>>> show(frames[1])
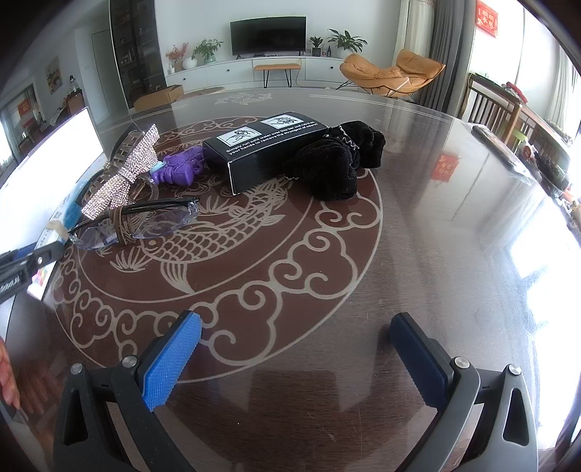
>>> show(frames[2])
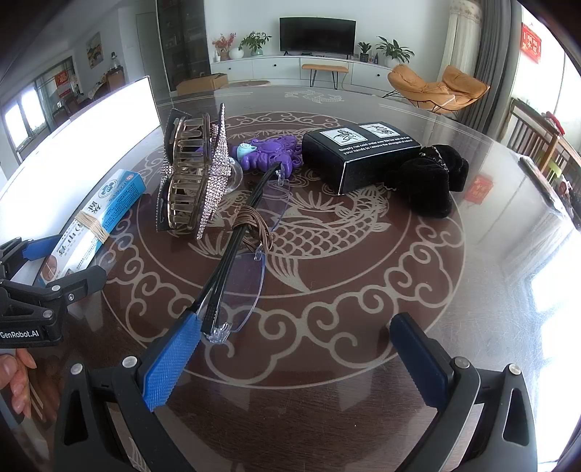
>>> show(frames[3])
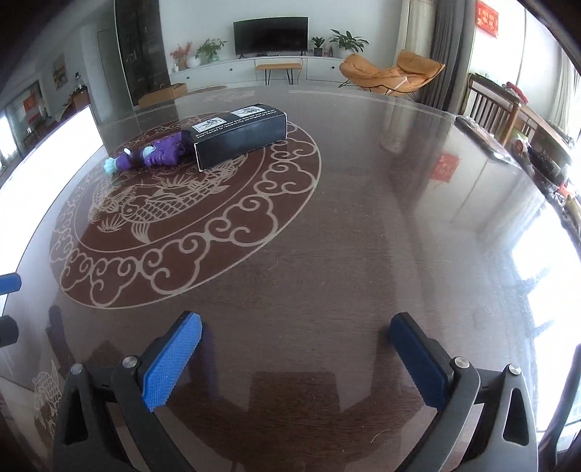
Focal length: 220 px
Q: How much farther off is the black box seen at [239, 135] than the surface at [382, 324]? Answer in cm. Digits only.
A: 9.0
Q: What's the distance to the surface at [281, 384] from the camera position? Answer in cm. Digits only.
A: 10.6
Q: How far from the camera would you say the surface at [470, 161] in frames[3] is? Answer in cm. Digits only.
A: 26.6
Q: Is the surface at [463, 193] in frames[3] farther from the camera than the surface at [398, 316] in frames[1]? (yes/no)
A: Yes
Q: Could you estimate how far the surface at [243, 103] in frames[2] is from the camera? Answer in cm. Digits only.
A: 36.8
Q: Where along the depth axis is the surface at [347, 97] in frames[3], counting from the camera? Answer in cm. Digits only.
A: 39.5
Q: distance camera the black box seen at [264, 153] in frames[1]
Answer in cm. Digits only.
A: 17.9
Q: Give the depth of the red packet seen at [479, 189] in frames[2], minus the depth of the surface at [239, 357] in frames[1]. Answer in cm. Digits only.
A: 10.3
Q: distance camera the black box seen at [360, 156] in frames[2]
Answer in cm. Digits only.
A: 16.8
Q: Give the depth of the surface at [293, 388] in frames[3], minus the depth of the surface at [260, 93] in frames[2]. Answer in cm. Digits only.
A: -30.9
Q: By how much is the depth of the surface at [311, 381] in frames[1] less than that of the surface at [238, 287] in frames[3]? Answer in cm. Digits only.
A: 3.4
